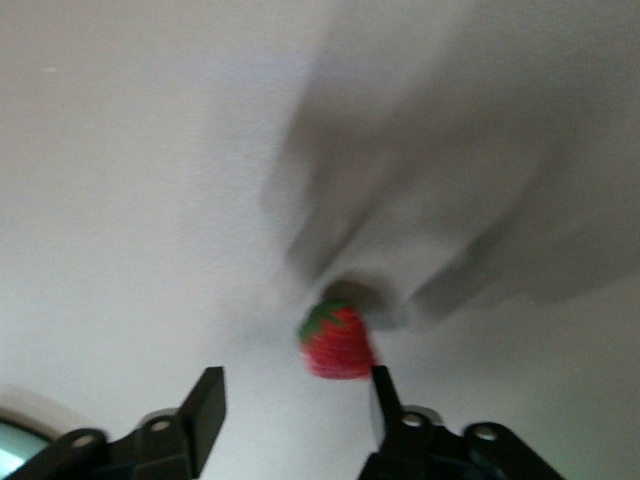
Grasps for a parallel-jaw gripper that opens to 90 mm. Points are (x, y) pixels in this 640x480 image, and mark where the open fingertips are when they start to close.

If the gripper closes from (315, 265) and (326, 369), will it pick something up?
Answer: Yes

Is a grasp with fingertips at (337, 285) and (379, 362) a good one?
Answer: Yes

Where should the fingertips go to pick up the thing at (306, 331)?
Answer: [[288, 289], [385, 370]]

